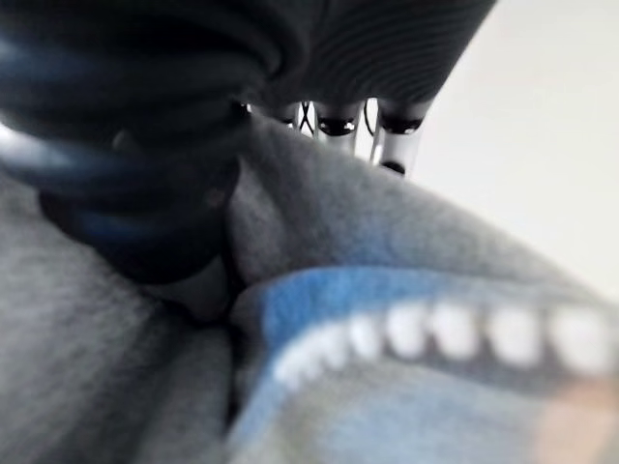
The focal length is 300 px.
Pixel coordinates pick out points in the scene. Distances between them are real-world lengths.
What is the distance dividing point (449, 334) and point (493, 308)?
0.01 meters

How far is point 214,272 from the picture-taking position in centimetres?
8.6

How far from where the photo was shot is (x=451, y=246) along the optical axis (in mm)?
78

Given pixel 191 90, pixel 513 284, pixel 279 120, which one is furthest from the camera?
pixel 279 120

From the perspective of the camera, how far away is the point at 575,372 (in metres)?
0.07

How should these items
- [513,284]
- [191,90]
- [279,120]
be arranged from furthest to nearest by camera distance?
[279,120] → [513,284] → [191,90]

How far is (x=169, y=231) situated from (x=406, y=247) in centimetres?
6.0

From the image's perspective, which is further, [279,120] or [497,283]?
[279,120]

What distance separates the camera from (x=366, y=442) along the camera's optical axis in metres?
0.07

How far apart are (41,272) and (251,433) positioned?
0.192 ft

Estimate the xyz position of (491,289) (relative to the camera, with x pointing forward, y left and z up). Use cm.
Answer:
(7.5, -4.8, -1.0)

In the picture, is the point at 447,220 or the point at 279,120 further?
the point at 279,120

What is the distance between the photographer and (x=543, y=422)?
0.07 metres

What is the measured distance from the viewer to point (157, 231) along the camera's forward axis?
72mm

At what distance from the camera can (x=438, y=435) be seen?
7.1 cm

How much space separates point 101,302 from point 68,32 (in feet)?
0.18

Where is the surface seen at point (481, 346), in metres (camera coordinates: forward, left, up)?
(0.075, -0.045, -0.024)

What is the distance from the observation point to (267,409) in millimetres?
74

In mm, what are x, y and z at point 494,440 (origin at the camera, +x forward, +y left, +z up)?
(72, -47, -45)

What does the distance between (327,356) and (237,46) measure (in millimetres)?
71

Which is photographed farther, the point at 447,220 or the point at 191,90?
the point at 447,220

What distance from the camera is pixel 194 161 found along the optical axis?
0.211 feet

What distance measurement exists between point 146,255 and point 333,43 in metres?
0.06
